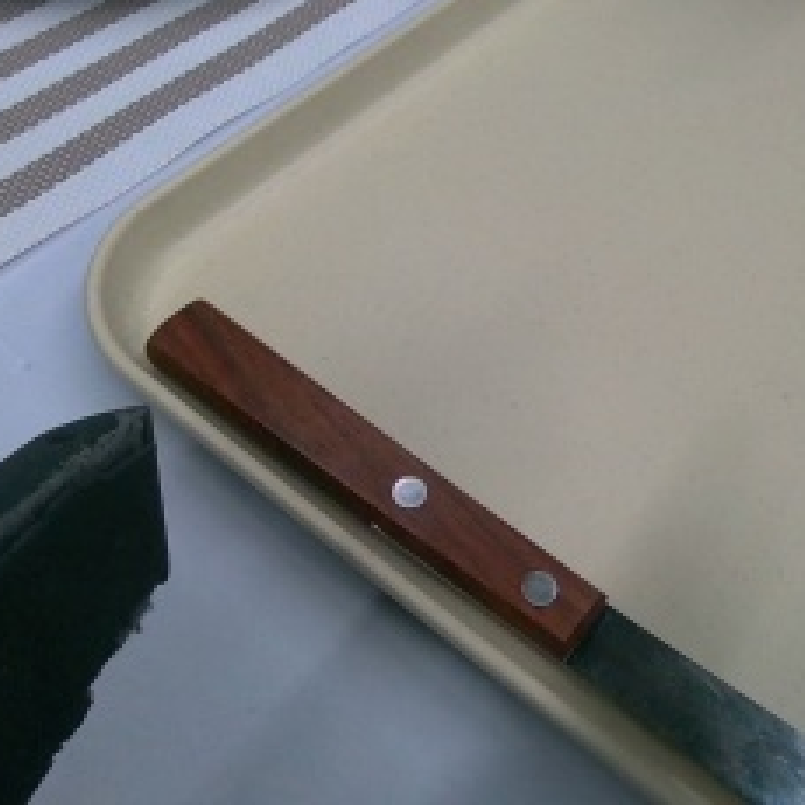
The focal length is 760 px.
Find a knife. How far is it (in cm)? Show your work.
Location: (757, 754)
Edges: (494, 612), (541, 546)
Size in the image = sqrt((541 - 494)**2 + (612 - 546)**2) = 81 px
Actual size ~ 1.3 cm
Depth = focal length * actual size / size in the image = 760 * 1.3 / 81 = 12.2 cm
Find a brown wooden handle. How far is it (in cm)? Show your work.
Location: (204, 351)
Edges: (166, 324), (583, 631)
Size in the image = sqrt((583 - 166)**2 + (631 - 324)**2) = 518 px
Actual size ~ 9.7 cm
Depth = focal length * actual size / size in the image = 760 * 9.7 / 518 = 14.2 cm
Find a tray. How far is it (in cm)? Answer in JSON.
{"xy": [694, 218], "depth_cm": 19.1}
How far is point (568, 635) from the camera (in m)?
0.120
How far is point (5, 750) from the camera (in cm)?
6.0
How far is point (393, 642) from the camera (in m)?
0.131
